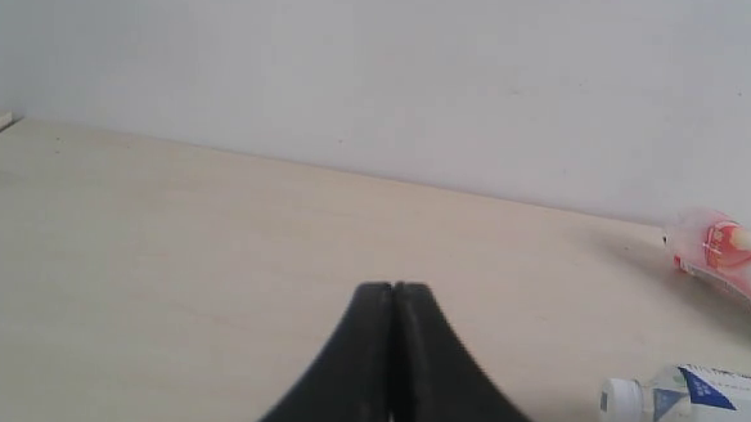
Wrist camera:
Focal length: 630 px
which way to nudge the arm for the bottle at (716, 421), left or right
right
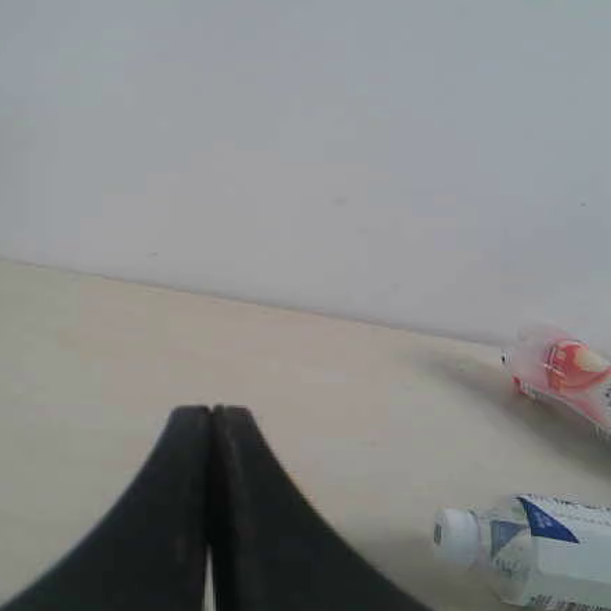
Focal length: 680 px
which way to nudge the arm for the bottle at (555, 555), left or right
right
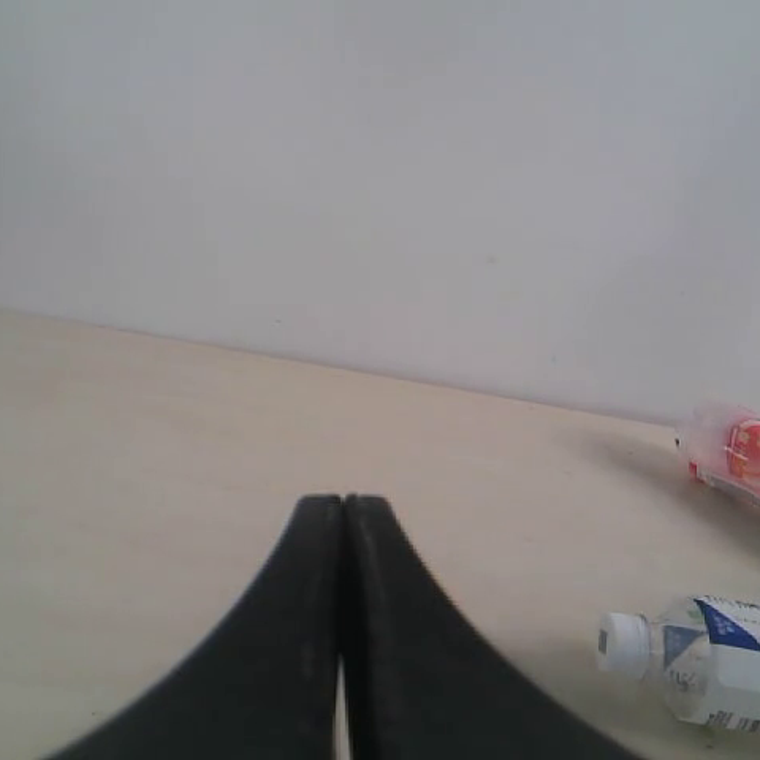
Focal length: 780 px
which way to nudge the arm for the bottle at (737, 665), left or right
right
